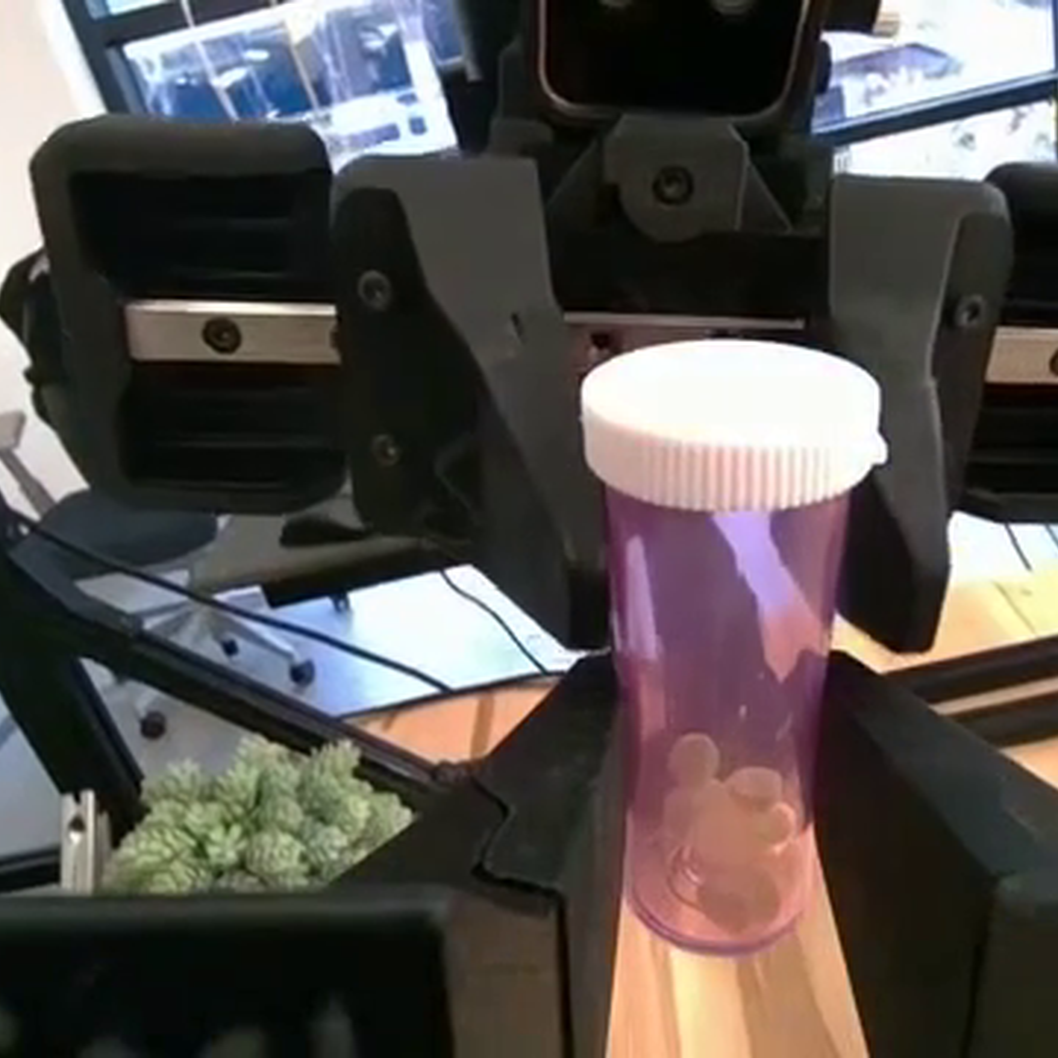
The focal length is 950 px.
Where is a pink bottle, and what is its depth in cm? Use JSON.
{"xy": [733, 424], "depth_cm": 8.4}
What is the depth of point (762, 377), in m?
0.093
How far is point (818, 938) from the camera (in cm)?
48.9
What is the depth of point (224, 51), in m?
3.267
